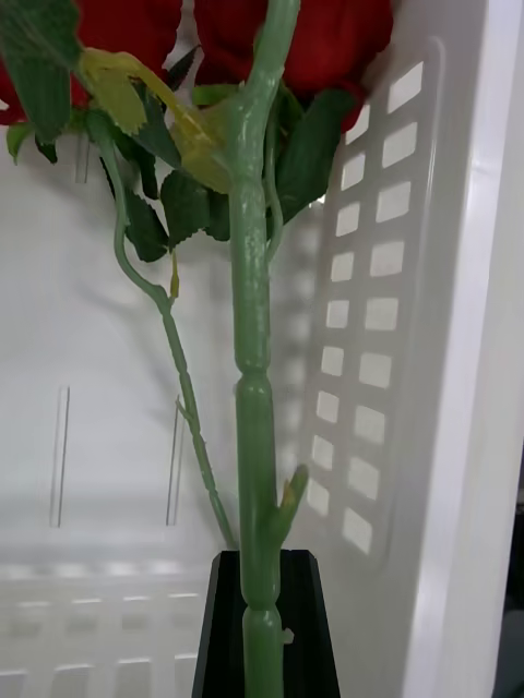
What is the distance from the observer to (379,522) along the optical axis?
7.31 inches

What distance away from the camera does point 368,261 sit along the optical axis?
0.683 ft

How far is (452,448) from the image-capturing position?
16.1 centimetres

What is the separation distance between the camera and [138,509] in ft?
0.766

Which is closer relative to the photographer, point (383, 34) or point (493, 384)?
point (383, 34)

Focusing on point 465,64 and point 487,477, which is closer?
point 465,64

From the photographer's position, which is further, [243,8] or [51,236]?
[51,236]

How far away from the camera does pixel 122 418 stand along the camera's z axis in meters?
0.228

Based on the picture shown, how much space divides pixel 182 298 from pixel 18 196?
0.093 metres

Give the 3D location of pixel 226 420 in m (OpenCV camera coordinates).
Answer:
(-0.017, 0.039, 0.242)

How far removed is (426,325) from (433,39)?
119mm

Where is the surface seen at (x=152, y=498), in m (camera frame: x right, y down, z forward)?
(-0.057, 0.082, 0.235)

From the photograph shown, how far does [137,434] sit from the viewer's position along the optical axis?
0.756 feet

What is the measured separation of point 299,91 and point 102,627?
270 mm

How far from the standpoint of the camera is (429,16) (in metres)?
0.179

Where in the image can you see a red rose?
[253,327]

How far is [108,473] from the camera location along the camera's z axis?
0.748ft

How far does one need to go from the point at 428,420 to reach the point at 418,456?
0.015 metres
